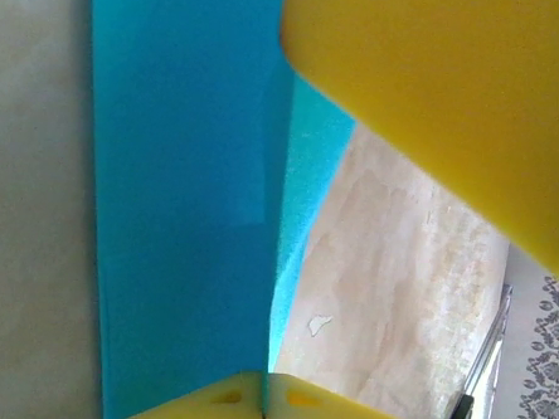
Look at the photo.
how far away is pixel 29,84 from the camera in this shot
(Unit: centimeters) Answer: 6.7 cm
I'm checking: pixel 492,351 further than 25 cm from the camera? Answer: yes
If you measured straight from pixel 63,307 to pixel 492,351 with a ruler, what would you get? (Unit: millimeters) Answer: 606 mm
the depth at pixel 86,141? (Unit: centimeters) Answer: 7.7 cm
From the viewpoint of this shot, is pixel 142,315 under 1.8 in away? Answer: no
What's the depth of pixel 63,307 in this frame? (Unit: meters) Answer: 0.078 m
